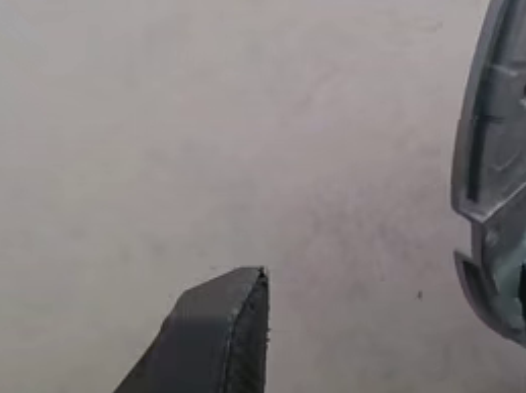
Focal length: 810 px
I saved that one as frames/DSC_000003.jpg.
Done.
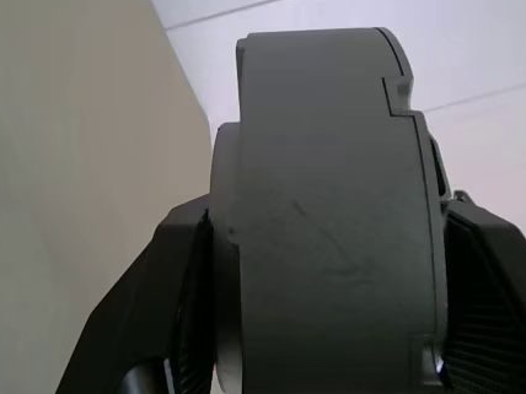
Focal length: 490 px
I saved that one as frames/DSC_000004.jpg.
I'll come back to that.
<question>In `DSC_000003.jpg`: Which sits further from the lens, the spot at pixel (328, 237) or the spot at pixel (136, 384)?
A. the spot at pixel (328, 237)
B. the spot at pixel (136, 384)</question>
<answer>A. the spot at pixel (328, 237)</answer>
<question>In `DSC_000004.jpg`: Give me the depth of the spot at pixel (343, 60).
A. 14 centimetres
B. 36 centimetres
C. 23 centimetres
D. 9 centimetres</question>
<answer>D. 9 centimetres</answer>
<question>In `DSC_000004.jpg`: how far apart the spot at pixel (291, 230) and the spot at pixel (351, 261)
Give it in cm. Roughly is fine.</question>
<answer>1 centimetre.</answer>
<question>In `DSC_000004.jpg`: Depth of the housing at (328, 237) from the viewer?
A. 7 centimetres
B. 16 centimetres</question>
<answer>A. 7 centimetres</answer>
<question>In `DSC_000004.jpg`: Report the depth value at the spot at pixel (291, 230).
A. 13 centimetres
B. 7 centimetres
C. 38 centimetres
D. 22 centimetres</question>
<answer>B. 7 centimetres</answer>
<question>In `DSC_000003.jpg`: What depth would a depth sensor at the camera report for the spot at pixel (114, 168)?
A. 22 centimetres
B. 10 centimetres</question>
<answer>A. 22 centimetres</answer>
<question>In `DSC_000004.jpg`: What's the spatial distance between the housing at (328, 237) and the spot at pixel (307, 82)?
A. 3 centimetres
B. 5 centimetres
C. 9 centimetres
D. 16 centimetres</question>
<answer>A. 3 centimetres</answer>
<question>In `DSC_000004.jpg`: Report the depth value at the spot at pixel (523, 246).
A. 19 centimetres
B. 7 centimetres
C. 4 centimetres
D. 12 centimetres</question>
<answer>B. 7 centimetres</answer>
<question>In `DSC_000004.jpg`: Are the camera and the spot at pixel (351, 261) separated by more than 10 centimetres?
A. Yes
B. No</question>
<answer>B. No</answer>
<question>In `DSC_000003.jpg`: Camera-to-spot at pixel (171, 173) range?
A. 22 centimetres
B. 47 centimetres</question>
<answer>A. 22 centimetres</answer>
